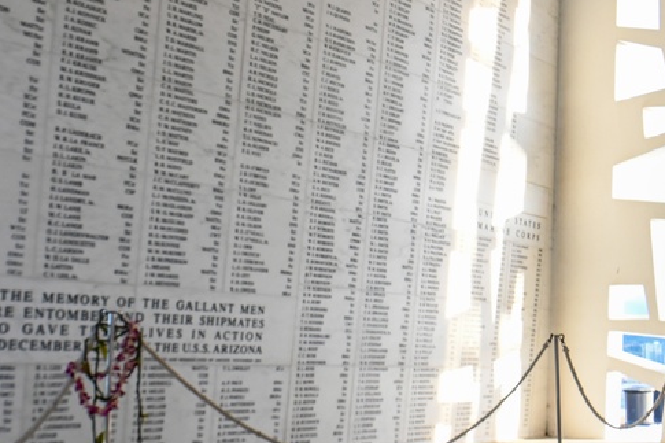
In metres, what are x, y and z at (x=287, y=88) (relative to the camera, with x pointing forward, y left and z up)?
(6.55, 0.31, 0.91)

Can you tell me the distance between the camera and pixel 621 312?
8.54 metres

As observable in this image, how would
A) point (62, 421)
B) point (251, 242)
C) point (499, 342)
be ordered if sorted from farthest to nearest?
point (499, 342)
point (251, 242)
point (62, 421)

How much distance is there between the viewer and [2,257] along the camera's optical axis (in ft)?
16.5

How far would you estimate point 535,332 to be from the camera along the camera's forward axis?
343 inches

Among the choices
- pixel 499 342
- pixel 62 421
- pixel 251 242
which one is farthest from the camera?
pixel 499 342

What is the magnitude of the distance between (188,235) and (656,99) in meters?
4.98

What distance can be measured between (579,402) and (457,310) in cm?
188

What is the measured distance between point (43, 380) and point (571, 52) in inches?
249

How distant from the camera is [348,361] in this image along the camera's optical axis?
6.79 m

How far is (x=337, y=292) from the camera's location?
675 cm

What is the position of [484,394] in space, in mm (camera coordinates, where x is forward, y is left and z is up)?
(7998, -1331, -1510)

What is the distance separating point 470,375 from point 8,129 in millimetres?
4366

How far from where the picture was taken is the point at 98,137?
5.50 meters

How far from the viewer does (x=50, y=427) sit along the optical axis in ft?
16.9

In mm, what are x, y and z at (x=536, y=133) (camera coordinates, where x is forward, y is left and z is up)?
(8980, -1969, 836)

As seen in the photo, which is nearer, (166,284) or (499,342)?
(166,284)

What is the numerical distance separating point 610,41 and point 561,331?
2.84 meters

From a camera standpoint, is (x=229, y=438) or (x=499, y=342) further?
(x=499, y=342)

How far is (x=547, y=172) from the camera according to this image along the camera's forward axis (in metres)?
9.08

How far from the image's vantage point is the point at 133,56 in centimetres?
571

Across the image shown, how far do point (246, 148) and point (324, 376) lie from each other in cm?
171

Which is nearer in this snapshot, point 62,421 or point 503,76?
point 62,421
